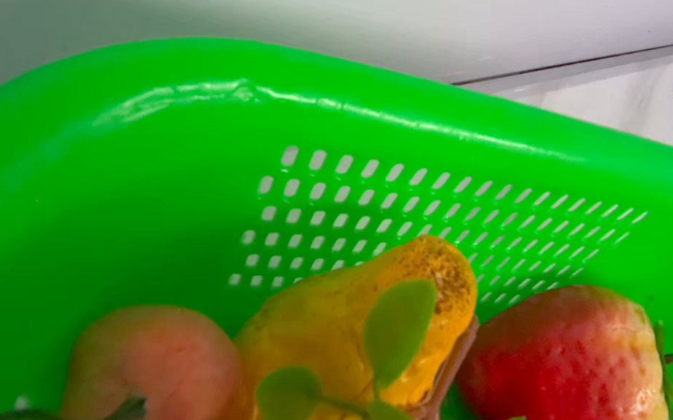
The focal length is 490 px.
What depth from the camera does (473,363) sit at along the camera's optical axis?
0.618ft

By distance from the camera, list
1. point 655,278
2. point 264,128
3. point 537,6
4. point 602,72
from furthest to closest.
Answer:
point 602,72 > point 537,6 > point 655,278 > point 264,128

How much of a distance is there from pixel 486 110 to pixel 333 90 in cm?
4.4

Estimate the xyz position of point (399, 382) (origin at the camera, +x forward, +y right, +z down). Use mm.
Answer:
(113, 15, 37)

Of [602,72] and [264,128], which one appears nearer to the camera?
[264,128]

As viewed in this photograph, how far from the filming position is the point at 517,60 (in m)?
0.292

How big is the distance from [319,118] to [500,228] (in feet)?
0.249

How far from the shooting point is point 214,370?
0.116m

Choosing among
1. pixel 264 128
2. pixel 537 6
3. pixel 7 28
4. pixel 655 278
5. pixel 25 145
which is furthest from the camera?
pixel 537 6

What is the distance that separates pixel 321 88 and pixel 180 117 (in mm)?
31

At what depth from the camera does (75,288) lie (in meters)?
0.112

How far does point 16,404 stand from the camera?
10.7 cm

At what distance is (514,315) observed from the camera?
18.7 centimetres

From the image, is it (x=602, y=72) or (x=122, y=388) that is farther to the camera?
(x=602, y=72)

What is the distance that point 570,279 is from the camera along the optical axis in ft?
0.621

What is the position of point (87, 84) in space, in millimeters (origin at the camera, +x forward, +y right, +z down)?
(98, -46, -22)

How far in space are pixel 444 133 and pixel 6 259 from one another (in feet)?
0.312

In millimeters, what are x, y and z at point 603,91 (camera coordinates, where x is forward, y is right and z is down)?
(321, 184, -76)

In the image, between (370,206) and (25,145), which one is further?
(370,206)

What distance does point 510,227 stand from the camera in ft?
0.521

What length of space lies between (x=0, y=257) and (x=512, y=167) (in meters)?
0.118

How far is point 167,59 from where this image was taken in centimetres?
10.4

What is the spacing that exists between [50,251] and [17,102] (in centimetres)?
2.7
